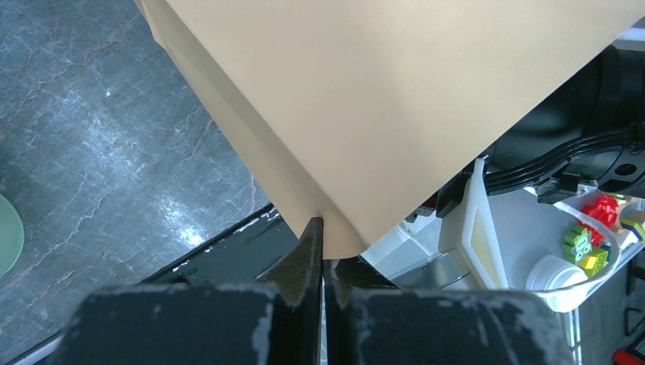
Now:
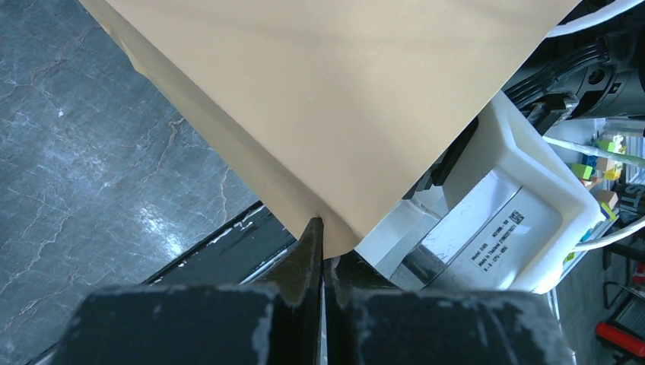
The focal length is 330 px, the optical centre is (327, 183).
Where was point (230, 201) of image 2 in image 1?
[259, 192]
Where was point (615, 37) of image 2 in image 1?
moved
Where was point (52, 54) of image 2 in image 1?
[105, 36]
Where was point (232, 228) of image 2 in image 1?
[259, 218]
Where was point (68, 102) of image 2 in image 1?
[115, 83]
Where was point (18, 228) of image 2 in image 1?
[61, 201]
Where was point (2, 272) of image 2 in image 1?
[44, 242]
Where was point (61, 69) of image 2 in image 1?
[112, 51]
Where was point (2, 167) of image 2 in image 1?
[52, 142]
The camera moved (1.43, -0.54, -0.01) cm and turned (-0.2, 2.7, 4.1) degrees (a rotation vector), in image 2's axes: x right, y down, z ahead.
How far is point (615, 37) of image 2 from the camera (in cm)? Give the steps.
Same point in image 1: it moved, so can't triangulate
Depth by eye ~ 12.0 cm
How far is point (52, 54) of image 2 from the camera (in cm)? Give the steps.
Same point in image 1: (105, 36)
Lens distortion: small
Without the rotation = (105, 36) rotated by (0.2, -2.7, -4.1) degrees = (71, 47)
Shift in x = 71 - 52 = 19 px
Pixels from centre = 71 - 327 = -256 px
Depth = (focal length * move right - pixels from centre * move ahead) / shift = (330 * 1.43 - (-256) * (-0.01)) / 19 = (471.9 - 2.56) / 19 = 469.34 / 19 = 24.7 cm
